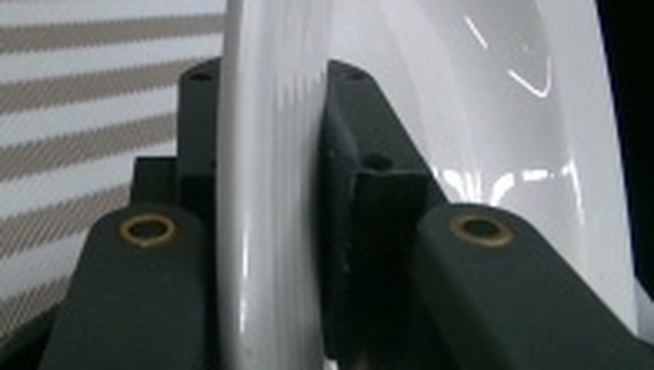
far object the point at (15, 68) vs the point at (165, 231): the point at (15, 68)
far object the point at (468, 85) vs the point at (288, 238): the point at (468, 85)
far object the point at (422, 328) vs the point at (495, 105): the point at (495, 105)
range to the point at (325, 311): 90 millimetres
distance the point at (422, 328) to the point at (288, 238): 17 millimetres
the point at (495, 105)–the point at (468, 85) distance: 9 millimetres
